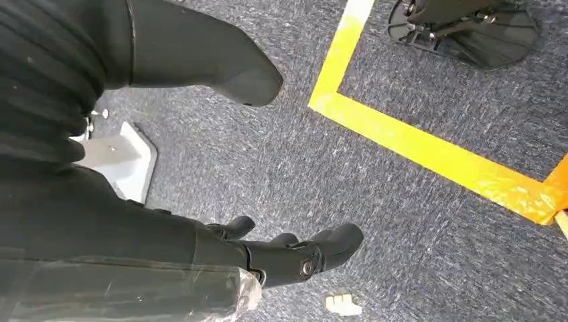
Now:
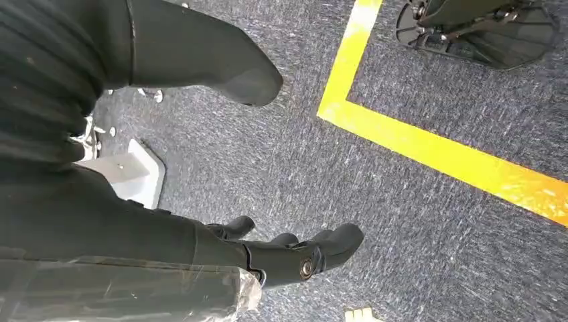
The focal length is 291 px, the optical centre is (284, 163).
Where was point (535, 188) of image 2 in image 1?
[509, 185]
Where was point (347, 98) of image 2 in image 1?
[338, 91]
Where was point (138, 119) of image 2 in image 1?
[131, 102]
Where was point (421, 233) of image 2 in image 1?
[402, 224]
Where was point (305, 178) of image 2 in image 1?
[293, 168]
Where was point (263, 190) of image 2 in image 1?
[253, 178]
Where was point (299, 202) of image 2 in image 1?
[286, 191]
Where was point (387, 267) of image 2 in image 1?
[368, 256]
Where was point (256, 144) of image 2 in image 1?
[248, 132]
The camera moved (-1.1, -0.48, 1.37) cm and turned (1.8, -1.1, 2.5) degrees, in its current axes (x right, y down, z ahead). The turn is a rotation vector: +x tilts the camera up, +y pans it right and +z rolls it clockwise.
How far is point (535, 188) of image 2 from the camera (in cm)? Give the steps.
Same point in image 1: (509, 185)
Lens distortion: small
Without the rotation = (509, 185) rotated by (-1.8, 1.1, -2.5) degrees = (520, 184)
Parallax in x = 520 − 535 = -15 px
Pixels from centre = 520 − 284 = 236 px
Depth = (focal length × move right − pixels from centre × move ahead) / parallax = (291 × (-1.1) − 236 × 1.37) / (-15) = (-320.1 − 323.32) / (-15) = -643.42 / (-15) = 42.9 cm
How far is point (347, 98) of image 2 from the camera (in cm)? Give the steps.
Same point in image 1: (338, 91)
Lens distortion: small
Without the rotation = (338, 91) rotated by (-1.8, 1.1, -2.5) degrees = (340, 98)
Parallax in x = 340 − 347 = -7 px, too small to triangulate
Depth by eye ≈ 58.2 cm
